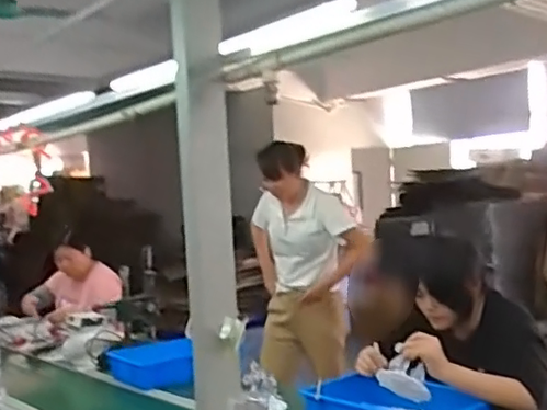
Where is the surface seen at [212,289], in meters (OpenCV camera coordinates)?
(-0.114, 0.158, 1.210)

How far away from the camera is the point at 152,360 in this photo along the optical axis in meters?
2.189

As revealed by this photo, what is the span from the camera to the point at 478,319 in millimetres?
1751

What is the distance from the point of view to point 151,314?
2524 mm

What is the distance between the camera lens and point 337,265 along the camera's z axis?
2855mm

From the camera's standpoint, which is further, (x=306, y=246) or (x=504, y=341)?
(x=306, y=246)

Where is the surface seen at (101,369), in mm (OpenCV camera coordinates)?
(-647, 620, 2431)

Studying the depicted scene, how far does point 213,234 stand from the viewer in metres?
1.207

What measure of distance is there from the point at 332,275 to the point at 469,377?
4.341 feet

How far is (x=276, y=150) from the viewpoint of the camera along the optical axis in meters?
2.792

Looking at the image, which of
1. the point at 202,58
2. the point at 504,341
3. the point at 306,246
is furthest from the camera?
the point at 306,246

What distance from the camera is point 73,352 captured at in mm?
2535

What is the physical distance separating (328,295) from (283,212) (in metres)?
0.423

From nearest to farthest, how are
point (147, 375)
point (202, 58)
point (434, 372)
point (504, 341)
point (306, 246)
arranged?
point (202, 58), point (434, 372), point (504, 341), point (147, 375), point (306, 246)

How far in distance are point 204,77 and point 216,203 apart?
22.7 centimetres

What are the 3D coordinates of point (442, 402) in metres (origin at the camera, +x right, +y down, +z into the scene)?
(0.399, 0.469, 1.535)

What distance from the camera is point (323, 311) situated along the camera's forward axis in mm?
2797

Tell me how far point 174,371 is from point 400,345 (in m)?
0.911

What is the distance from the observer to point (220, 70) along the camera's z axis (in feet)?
3.941

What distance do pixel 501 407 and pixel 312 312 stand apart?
4.313ft

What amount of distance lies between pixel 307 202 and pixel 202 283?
1651 millimetres

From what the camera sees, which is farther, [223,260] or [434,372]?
[434,372]

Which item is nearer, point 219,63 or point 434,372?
point 219,63
